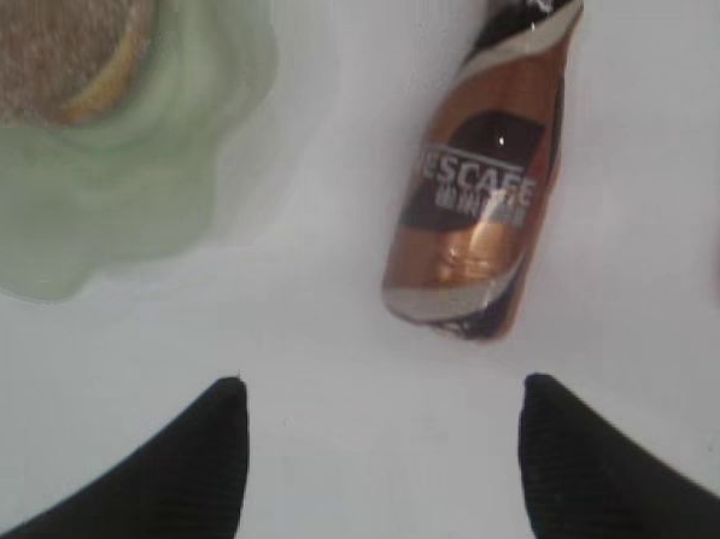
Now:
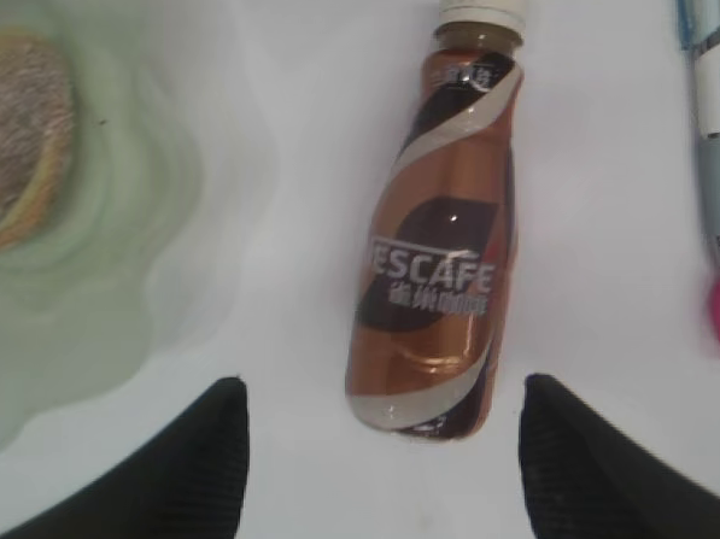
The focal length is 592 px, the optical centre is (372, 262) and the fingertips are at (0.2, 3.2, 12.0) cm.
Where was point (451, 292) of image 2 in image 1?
[494, 200]
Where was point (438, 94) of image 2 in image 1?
[502, 14]
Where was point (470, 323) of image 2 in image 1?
[508, 232]
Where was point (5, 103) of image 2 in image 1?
out of view
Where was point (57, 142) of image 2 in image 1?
[138, 24]
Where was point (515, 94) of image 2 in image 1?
[574, 24]
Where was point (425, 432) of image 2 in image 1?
[452, 329]
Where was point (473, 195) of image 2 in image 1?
[524, 113]
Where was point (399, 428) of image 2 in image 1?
[429, 321]
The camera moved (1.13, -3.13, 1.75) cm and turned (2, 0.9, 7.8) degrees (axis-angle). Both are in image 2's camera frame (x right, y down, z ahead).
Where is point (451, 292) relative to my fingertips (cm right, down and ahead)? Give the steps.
Match in image 1: (494, 200)
Lens distortion: small
Corrected for the turn = (494, 200) rotated by (-2, -0.9, -7.8) degrees = (476, 206)
Shift in y = 206 - 292 = -86 px
Pixels from centre = 206 - 262 = -56 px
Depth = (focal length × move down - pixels from centre × move ahead) / shift = (592 × (-3.13) - (-56) × 1.75) / (-86) = (-1852.96 - (-98)) / (-86) = -1754.96 / (-86) = 20.4 cm
Right of the camera = (x - centre x) × depth / focal length = (451 - 372) × 20.4 / 592 = 2.7 cm
Down from the camera = (y - centre y) × depth / focal length = (292 - 262) × 20.4 / 592 = 1.0 cm
Offset = (right, down, depth) - fingertips = (2.7, 1.0, 20.4) - (0.2, 3.2, 12.0) = (2.5, -2.2, 8.4) cm
Between the fingers? no
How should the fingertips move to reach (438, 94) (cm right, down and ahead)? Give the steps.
Match in image 1: (502, 14)
Lens distortion: small
Corrected for the turn = (502, 14) rotated by (-2, -0.9, -7.8) degrees = (458, 24)
Shift in y = 24 - 94 = -70 px
Pixels from centre = 24 - 262 = -238 px
Depth = (focal length × move down - pixels from centre × move ahead) / shift = (592 × (-3.13) - (-238) × 1.75) / (-70) = (-1852.96 - (-416.5)) / (-70) = -1436.46 / (-70) = 20.5 cm
Right of the camera = (x - centre x) × depth / focal length = (438 - 372) × 20.5 / 592 = 2.3 cm
Down from the camera = (y - centre y) × depth / focal length = (94 - 262) × 20.5 / 592 = -5.8 cm
Offset = (right, down, depth) - fingertips = (2.3, -5.8, 20.5) - (0.2, 3.2, 12.0) = (2.1, -9.0, 8.5) cm
Between the fingers? no
